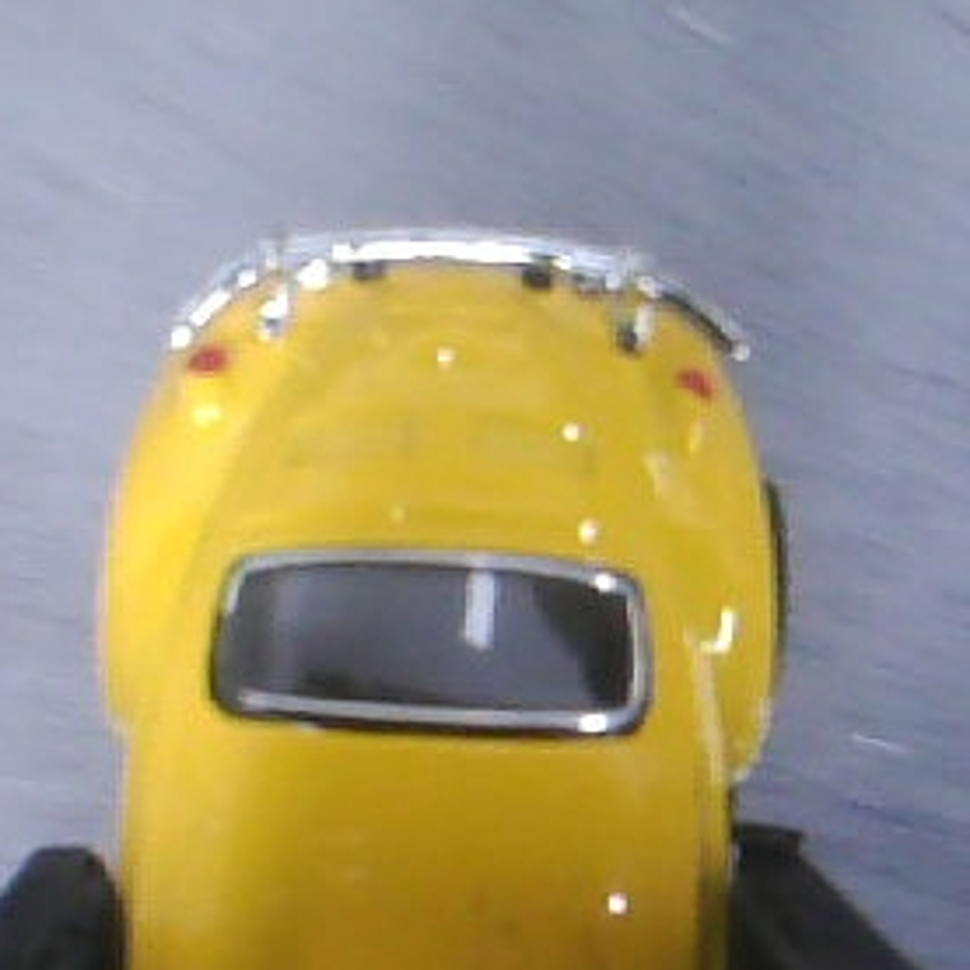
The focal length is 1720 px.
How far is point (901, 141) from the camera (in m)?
0.285
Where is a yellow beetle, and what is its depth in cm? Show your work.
Location: (446, 555)
Opposite edges: (125, 853), (727, 869)
Apparent size = sqrt((727 - 125)^2 + (869 - 853)^2) = 602 px
Real size: about 3.8 cm
Distance from the camera = focal length * real size / apparent size = 1720 * 3.8 / 602 = 10.9 cm
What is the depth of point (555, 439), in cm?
11.6
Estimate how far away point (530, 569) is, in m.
0.108
